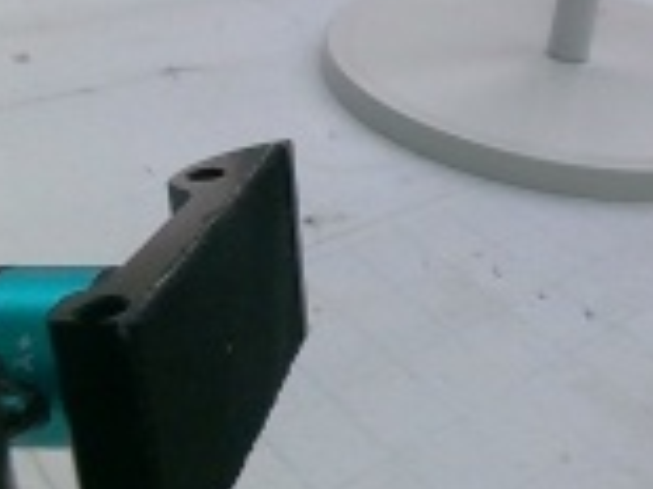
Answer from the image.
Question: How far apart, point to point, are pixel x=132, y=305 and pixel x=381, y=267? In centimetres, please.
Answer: 20.1 cm

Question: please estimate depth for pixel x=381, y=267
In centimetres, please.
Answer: 27.2 cm

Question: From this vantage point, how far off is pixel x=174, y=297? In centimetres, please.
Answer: 7.8 cm

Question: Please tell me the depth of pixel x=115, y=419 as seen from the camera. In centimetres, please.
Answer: 7.4 cm

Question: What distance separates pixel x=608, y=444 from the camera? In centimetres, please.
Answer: 21.5 cm

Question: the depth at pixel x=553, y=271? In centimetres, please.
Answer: 27.3 cm

